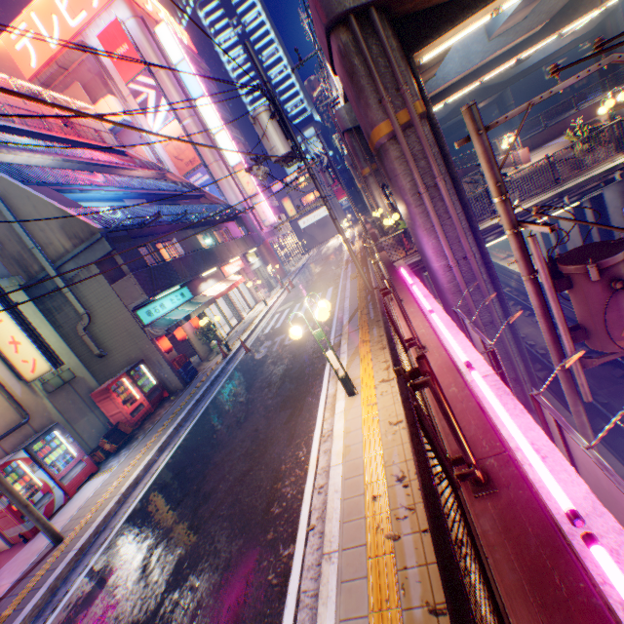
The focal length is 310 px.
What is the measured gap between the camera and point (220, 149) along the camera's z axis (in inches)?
198

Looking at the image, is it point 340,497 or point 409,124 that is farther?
point 409,124

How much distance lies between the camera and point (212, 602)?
4328 mm

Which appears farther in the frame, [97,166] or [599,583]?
[97,166]

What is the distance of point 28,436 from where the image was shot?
9.94m

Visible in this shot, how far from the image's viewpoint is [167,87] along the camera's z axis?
1164 inches

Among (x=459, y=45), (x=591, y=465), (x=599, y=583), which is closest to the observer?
(x=599, y=583)

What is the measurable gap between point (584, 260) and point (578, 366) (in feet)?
5.96

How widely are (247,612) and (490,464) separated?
364 centimetres

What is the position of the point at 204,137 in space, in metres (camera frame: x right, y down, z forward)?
(-10.67, -17.24, 30.91)

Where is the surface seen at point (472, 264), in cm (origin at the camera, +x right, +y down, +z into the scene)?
(514, -151, 999)

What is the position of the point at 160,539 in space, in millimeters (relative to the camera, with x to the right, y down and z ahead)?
(-2942, 4418, 6055)

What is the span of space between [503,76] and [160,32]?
37.5 m

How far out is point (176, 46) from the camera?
29.8 m

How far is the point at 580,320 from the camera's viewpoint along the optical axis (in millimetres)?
5168

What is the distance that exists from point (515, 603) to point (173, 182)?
2938 cm

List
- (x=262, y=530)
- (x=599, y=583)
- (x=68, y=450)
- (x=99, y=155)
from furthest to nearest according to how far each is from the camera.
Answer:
1. (x=99, y=155)
2. (x=68, y=450)
3. (x=262, y=530)
4. (x=599, y=583)

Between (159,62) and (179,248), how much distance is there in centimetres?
2238

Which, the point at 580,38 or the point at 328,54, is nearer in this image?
the point at 328,54

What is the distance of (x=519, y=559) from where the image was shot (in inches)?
81.8

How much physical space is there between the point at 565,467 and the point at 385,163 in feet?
31.5

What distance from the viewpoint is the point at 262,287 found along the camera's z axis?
28.0 meters

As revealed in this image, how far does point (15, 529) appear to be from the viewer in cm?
842
